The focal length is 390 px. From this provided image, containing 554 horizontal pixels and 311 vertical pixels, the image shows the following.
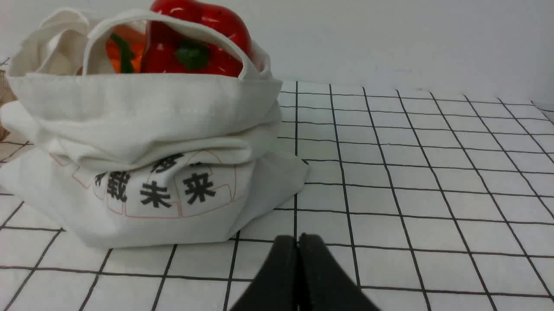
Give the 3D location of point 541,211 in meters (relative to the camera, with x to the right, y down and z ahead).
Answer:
(0.238, 0.046, 0.366)

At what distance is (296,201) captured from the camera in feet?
1.189

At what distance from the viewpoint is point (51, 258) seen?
299mm

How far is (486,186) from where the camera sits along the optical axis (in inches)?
15.47

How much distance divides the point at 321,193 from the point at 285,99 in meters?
0.182

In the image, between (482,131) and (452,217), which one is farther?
(482,131)

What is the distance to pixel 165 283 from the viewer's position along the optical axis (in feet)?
0.939

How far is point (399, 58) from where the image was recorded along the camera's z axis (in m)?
0.536

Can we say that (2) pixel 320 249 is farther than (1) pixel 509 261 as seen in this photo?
No

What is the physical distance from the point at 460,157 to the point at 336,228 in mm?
184

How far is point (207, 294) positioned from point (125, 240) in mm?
69

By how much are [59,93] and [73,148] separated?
34 mm

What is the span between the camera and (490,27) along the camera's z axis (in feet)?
1.643

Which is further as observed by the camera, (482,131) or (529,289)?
(482,131)

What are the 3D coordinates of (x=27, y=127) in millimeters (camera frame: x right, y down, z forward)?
(-165, -22, 253)

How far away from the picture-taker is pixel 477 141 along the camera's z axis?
0.458m

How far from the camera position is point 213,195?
0.260m
